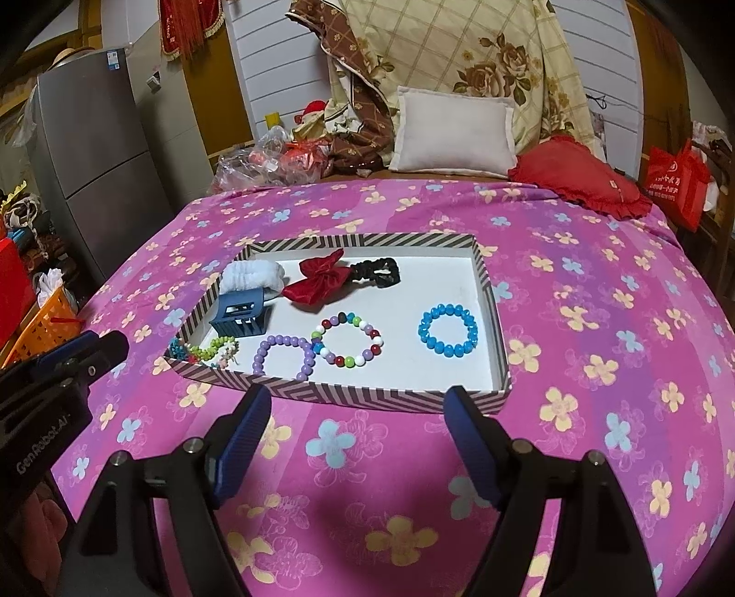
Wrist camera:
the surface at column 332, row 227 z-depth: 0.486 m
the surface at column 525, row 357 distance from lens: 0.229 m
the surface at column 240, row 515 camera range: 0.164 m
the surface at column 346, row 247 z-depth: 0.381 m
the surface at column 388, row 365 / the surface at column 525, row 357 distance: 0.133 m
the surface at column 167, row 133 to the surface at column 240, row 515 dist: 1.949 m
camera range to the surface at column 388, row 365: 0.252 m
